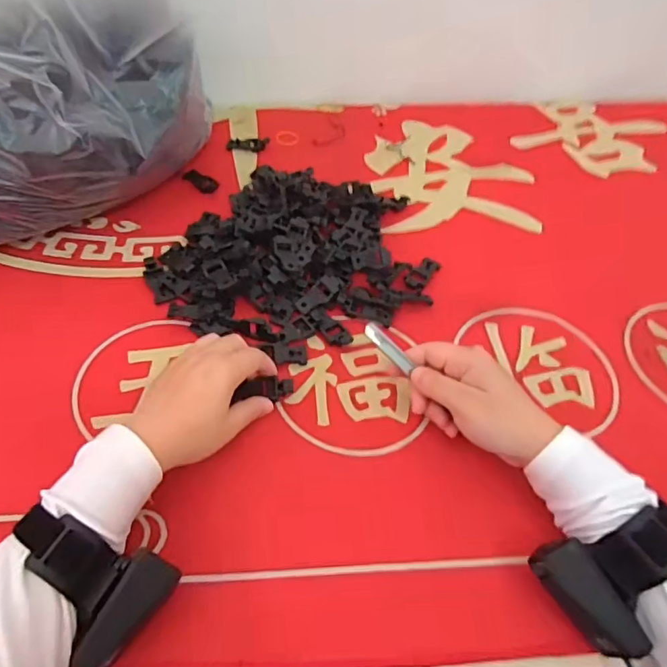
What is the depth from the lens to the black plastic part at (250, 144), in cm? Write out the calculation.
Edge pixels: (226, 144), (266, 146)
True span parallel to the image plane ≈ 5.3 cm
Span in the image = sqrt((266 - 226)^2 + (146 - 144)^2) = 40 px
Focal length ≈ 520 px
Distance from the camera = focal length * true span / span in the image = 520 * 5.3 / 40 = 68.9 cm
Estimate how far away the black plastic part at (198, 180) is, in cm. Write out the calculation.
Edge pixels: (186, 171), (216, 191)
True span parallel to the image plane ≈ 4.4 cm
Span in the image = sqrt((216 - 186)^2 + (191 - 171)^2) = 36 px
Distance from the camera = focal length * true span / span in the image = 520 * 4.4 / 36 = 63.6 cm
